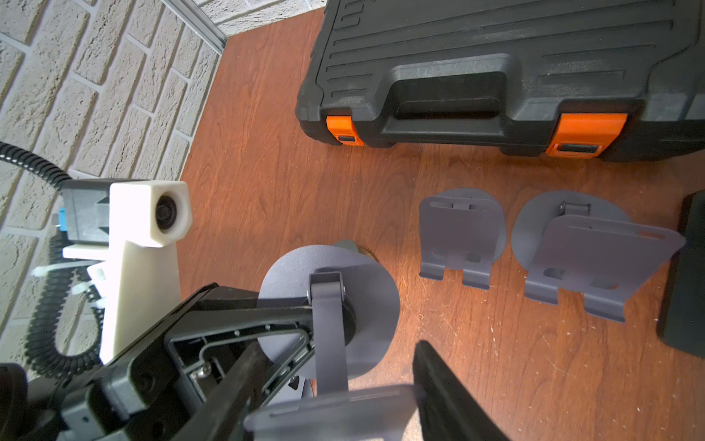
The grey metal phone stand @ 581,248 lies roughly 17.9 centimeters from the fingertips.
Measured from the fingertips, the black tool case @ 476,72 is 23.9 centimeters away.
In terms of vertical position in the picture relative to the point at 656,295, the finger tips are further down.
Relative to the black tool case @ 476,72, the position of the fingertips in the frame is lower.
